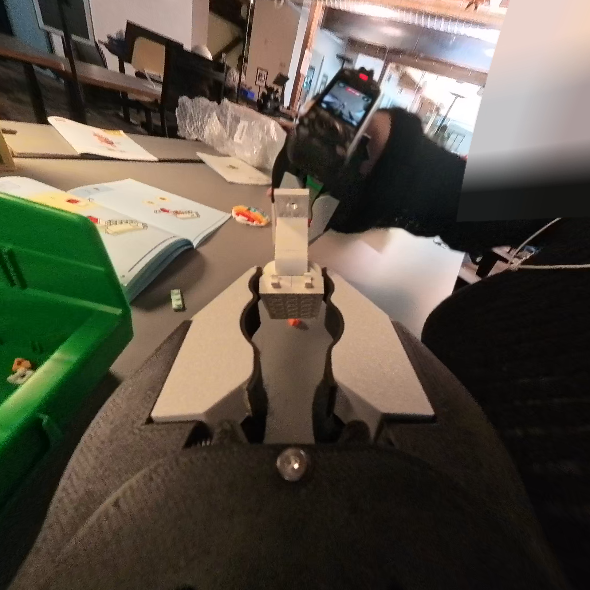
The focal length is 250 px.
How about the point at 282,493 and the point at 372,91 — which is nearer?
the point at 282,493

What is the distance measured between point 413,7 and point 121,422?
679.8cm

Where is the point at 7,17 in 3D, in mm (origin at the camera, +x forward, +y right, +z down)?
(4073, -4725, -4564)

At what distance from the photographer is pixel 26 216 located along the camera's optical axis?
114 mm

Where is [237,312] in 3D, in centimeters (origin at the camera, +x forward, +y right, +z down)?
(9.7, -2.2, 0.7)

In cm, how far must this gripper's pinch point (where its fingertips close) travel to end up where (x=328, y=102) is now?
12.8

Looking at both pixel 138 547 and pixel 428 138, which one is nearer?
pixel 138 547

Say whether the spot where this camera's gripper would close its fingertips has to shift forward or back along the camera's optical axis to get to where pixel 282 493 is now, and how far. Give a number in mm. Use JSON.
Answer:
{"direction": "back", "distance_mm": 106}

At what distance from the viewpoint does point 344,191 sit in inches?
10.24

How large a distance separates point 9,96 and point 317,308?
15.123 ft

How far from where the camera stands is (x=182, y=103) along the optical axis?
600 mm

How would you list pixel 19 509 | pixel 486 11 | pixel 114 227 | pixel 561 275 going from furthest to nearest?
pixel 486 11
pixel 114 227
pixel 561 275
pixel 19 509

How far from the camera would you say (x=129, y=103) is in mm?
1951

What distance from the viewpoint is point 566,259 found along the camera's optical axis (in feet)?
0.634

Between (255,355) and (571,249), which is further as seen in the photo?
(571,249)

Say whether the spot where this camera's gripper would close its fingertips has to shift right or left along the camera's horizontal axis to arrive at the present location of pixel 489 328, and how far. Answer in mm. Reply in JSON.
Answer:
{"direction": "right", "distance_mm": 159}

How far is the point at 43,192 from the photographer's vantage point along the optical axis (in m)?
0.241

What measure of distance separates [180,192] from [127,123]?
425.7 centimetres

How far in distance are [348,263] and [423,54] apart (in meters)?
6.663

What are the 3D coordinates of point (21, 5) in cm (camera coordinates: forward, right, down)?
(397.7, -439.6, -465.3)

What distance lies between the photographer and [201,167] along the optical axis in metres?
0.541

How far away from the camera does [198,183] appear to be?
47.0 centimetres

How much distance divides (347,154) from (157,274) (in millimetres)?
201

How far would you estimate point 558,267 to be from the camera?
0.190 meters

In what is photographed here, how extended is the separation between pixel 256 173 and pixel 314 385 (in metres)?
0.574

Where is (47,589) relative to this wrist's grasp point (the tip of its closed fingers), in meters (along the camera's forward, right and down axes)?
(-0.114, -0.038, 0.060)

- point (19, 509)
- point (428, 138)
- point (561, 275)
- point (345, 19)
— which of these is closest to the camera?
point (19, 509)
